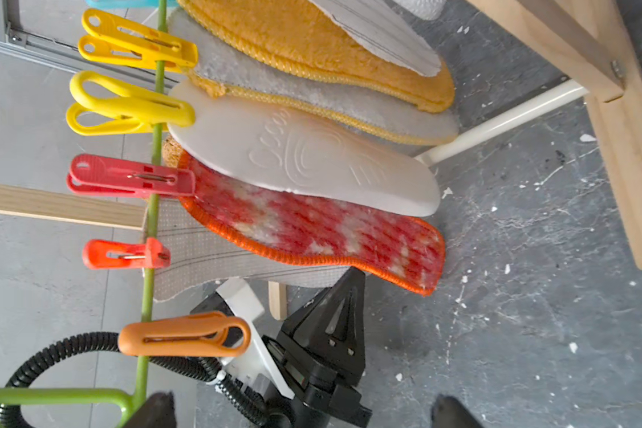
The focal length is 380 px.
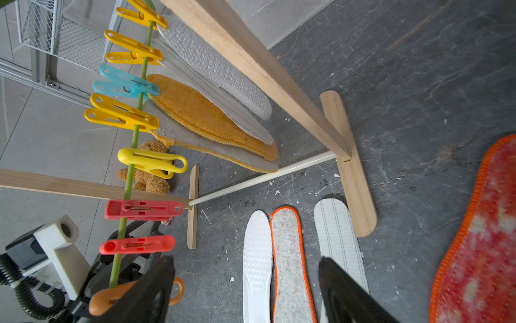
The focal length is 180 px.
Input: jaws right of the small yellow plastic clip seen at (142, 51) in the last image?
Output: Yes.
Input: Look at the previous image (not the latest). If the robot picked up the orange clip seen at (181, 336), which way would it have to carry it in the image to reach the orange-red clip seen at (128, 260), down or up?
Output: Up.
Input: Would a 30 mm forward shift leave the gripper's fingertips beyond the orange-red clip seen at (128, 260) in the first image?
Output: No.
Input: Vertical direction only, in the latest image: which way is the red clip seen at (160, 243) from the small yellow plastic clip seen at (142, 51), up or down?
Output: Down.
